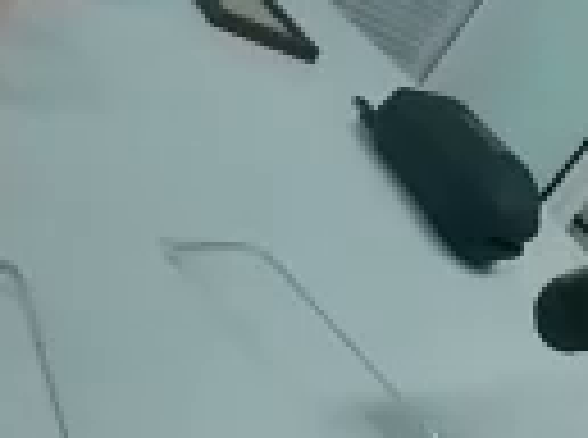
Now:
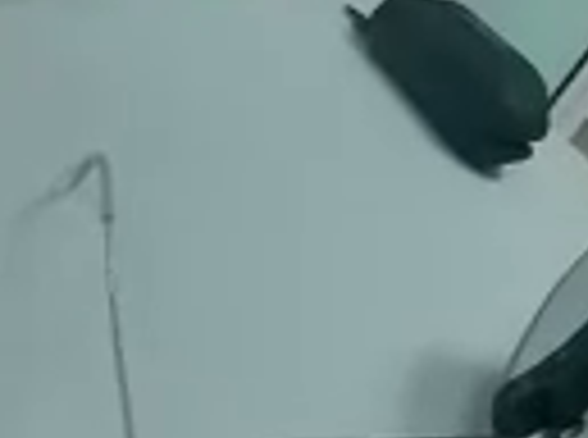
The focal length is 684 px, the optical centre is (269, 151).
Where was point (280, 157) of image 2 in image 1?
[281, 257]
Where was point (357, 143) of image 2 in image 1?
[354, 241]
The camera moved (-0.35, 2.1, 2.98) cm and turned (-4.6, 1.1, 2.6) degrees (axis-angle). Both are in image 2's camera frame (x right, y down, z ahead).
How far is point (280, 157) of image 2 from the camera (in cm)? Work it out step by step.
Same point in image 1: (281, 257)
Lens distortion: small
Corrected for the turn = (281, 257) rotated by (4.6, -1.1, -2.6) degrees = (271, 201)
Parallax in y = 201 - 157 = 44 px
Pixels from centre = 201 - 151 = 50 px
Depth = (focal length * move down - pixels from centre * move ahead) / parallax = (684 * 2.1 - 50 * 2.98) / 44 = (1436.4 - 149) / 44 = 1287.4 / 44 = 29.3 cm
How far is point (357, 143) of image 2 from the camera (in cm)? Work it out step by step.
Same point in image 1: (354, 241)
Lens distortion: small
Corrected for the turn = (354, 241) rotated by (4.6, -1.1, -2.6) degrees = (343, 182)
Parallax in y = 182 - 143 = 39 px
Pixels from centre = 182 - 151 = 31 px
Depth = (focal length * move down - pixels from centre * move ahead) / parallax = (684 * 2.1 - 31 * 2.98) / 39 = (1436.4 - 92.38) / 39 = 1344.02 / 39 = 34.5 cm
